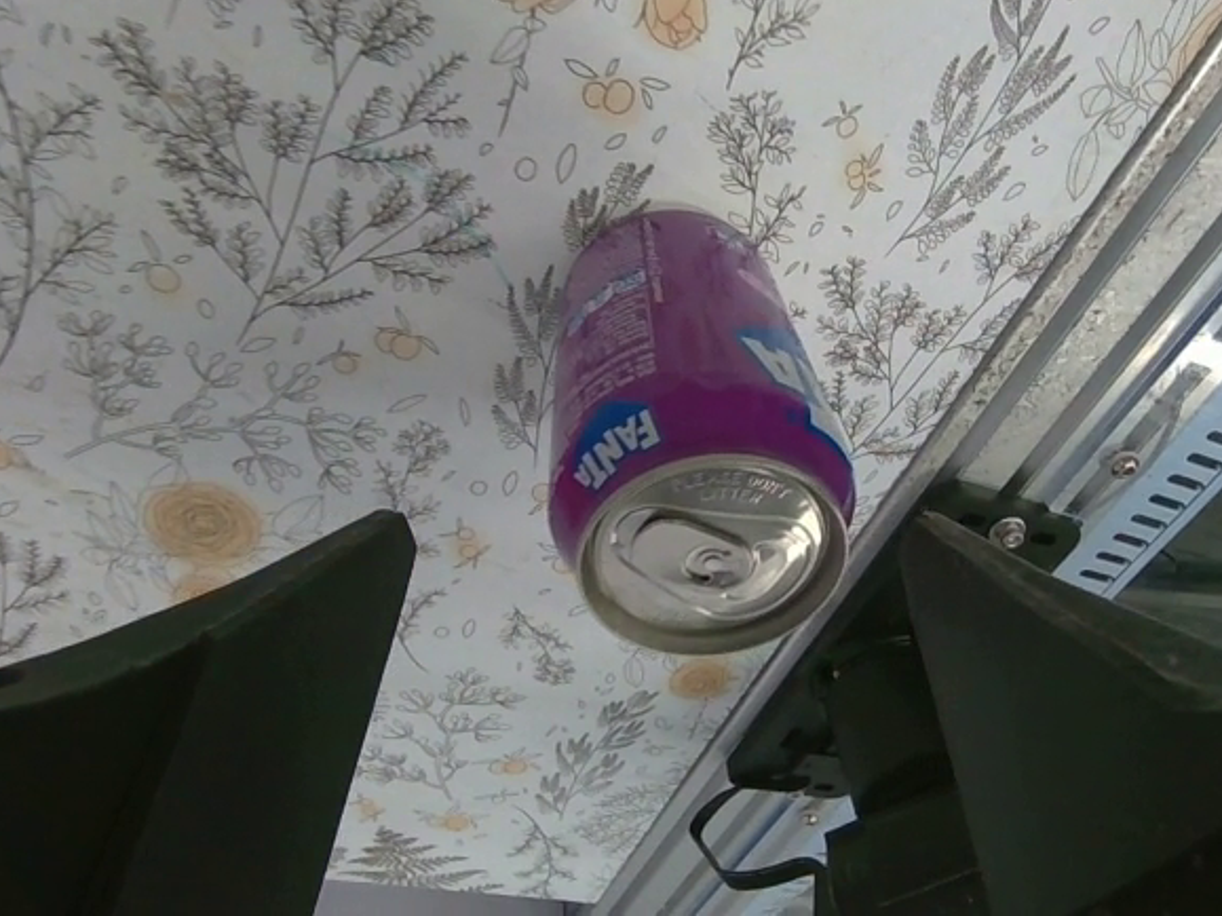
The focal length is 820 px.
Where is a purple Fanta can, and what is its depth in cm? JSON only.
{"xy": [703, 494], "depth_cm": 15.3}
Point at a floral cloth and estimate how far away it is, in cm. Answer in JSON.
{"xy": [315, 146], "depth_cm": 21.9}
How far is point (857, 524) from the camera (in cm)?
32.2
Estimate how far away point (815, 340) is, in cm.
27.0
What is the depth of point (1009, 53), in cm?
22.3
